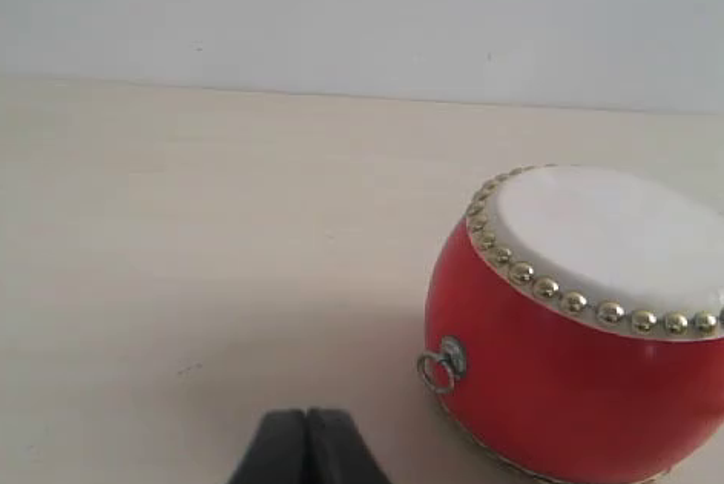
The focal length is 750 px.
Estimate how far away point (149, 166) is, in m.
0.544
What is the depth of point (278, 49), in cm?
64.0
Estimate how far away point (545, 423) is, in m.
0.303
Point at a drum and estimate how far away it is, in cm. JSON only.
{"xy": [592, 329], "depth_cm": 28.0}
